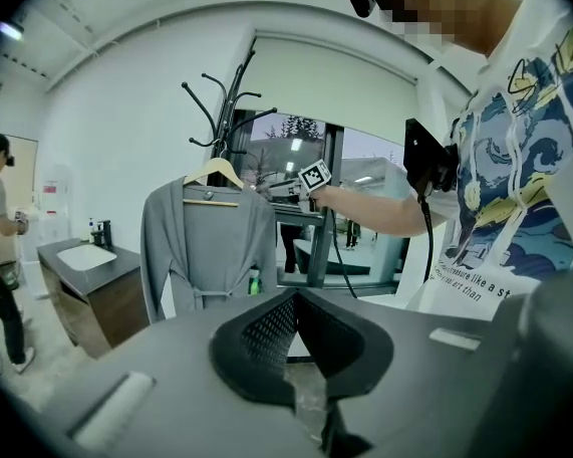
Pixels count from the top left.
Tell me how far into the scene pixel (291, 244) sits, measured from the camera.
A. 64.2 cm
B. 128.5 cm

B. 128.5 cm

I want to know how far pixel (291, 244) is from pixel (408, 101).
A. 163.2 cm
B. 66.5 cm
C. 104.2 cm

A. 163.2 cm

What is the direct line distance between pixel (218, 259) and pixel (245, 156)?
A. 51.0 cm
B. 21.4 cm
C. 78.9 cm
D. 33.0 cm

C. 78.9 cm

